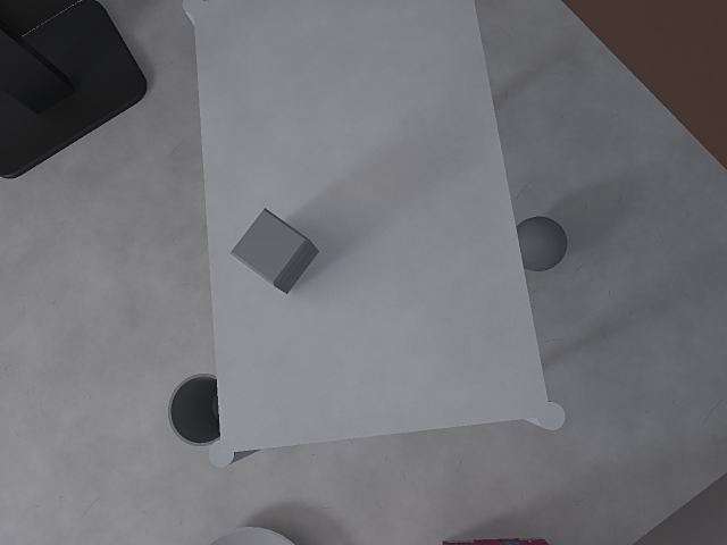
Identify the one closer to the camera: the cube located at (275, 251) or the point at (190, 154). The cube located at (275, 251).
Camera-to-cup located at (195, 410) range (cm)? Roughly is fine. Approx. 54 centimeters.
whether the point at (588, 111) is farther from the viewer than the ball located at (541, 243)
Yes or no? Yes.
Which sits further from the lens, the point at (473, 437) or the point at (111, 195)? The point at (111, 195).
